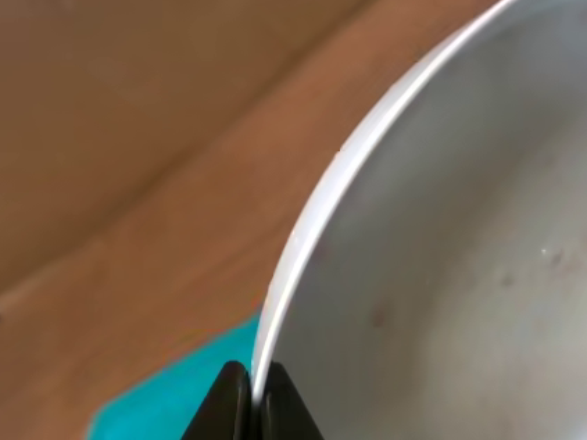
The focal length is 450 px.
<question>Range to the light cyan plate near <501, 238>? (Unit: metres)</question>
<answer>roughly 0.126m</answer>
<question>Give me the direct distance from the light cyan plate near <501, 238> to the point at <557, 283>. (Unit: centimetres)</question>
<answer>roughly 2.7cm</answer>
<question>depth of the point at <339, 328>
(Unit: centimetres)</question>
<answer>roughly 10.7cm</answer>
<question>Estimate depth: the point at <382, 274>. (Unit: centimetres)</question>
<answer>roughly 11.0cm</answer>
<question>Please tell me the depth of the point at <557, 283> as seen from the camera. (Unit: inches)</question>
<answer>roughly 5.4in</answer>
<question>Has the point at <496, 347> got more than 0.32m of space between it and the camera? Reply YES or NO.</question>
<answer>NO</answer>
